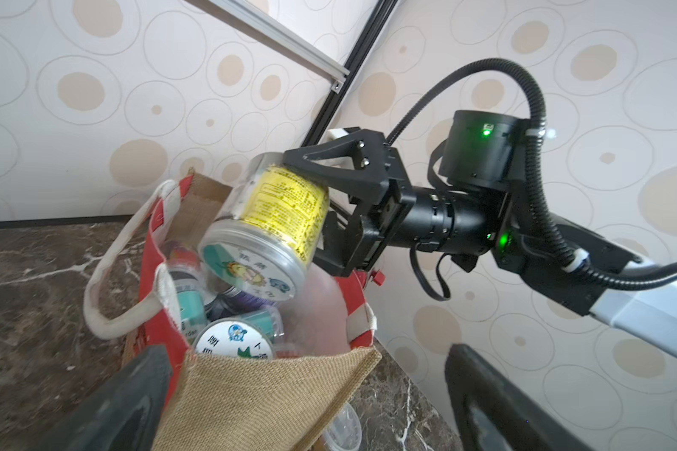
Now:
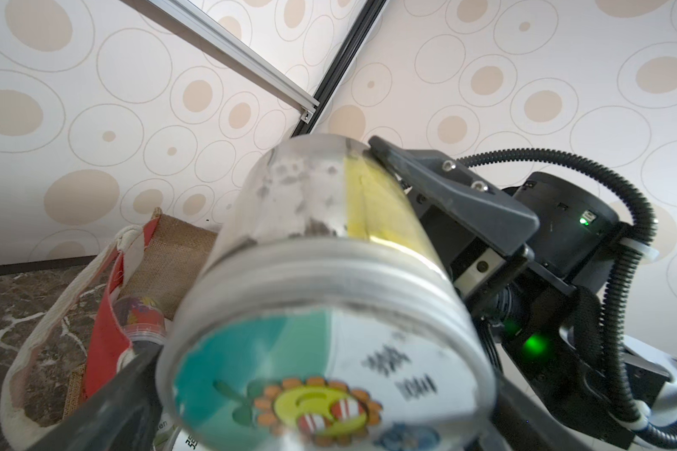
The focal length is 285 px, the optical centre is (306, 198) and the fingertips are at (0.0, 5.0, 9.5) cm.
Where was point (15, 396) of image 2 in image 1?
[93, 300]
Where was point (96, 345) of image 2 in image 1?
[145, 267]
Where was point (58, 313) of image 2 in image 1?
[118, 245]
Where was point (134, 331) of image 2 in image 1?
[175, 264]
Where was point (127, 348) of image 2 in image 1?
[162, 262]
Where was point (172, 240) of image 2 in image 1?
[205, 195]
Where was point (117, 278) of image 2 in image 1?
[159, 219]
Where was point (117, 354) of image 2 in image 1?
[155, 267]
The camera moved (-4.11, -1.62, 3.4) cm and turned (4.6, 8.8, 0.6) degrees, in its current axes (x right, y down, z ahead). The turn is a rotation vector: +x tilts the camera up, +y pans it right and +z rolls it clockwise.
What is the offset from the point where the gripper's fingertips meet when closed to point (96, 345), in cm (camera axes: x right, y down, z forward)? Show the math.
In image 1: (145, 267)
Lens distortion: small, but non-square pixels can throw off triangulation
Depth by eye ≈ 20.2 cm
Right of the camera ≈ -14.9 cm
Down from the camera ≈ 9.8 cm
Offset = (right, down, depth) - fingertips = (-14.9, 9.8, 20.2) - (0.0, 5.0, 9.5) = (-14.9, 4.8, 10.7) cm
Between the fingers? no
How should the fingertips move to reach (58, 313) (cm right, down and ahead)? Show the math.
In image 1: (118, 245)
Lens distortion: small, but non-square pixels can throw off triangulation
Depth by eye ≈ 24.3 cm
Right of the camera ≈ -21.2 cm
Down from the camera ≈ 9.2 cm
Offset = (right, down, depth) - fingertips = (-21.2, 9.2, 24.3) - (0.0, 5.0, 9.5) = (-21.2, 4.2, 14.8) cm
Between the fingers? no
